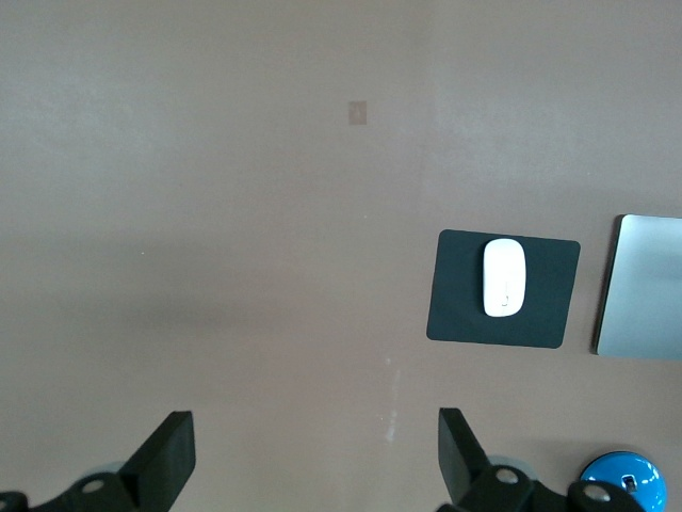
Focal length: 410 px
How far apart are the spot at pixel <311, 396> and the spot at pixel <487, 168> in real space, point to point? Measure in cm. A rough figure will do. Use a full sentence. The Euclidean distance from the spot at pixel <311, 396> to the spot at pixel <487, 168> measures 41 centimetres.
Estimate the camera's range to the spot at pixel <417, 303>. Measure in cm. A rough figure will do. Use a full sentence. The camera's distance to the spot at pixel <417, 303> comes out to 59 centimetres.
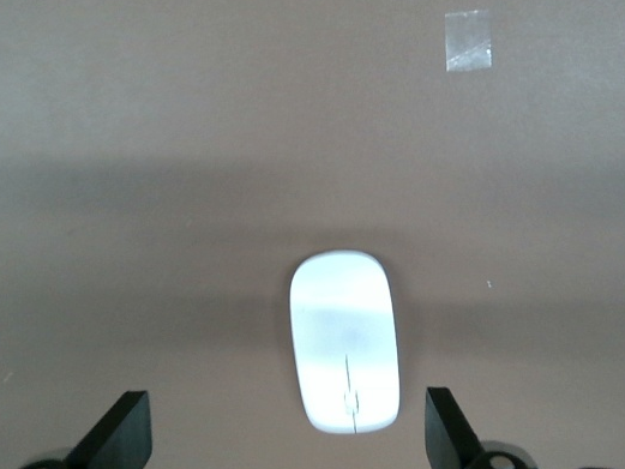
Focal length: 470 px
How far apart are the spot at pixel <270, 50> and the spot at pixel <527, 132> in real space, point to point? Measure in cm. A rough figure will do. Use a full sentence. The Euclidean distance from the spot at pixel <270, 50> to the spot at pixel <527, 132> measures 15 centimetres.
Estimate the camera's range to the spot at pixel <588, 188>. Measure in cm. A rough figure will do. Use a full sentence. The camera's distance to the spot at pixel <588, 188> comes out to 25 centimetres.
